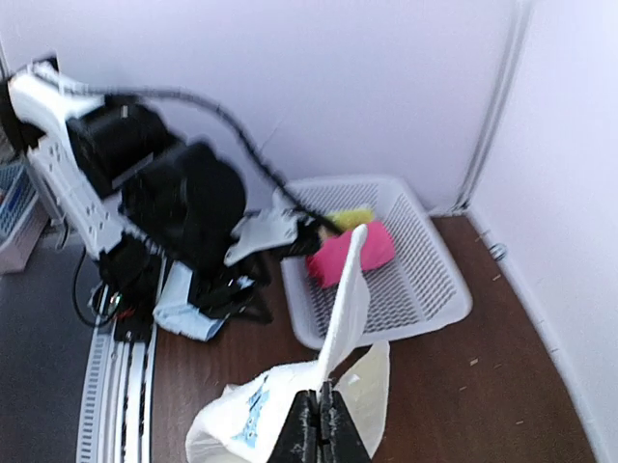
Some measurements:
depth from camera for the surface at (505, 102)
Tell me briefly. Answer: The surface at (505, 102) sits 61 cm from the camera.
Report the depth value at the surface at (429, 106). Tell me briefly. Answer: Looking through the camera, the surface at (429, 106) is about 63 cm away.
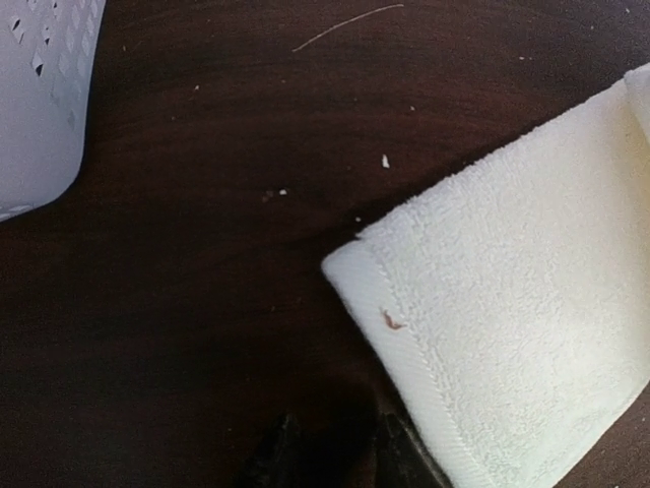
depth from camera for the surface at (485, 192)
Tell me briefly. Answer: The surface at (485, 192) sits 11 cm from the camera.
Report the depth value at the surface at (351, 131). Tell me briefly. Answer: Looking through the camera, the surface at (351, 131) is about 11 cm away.
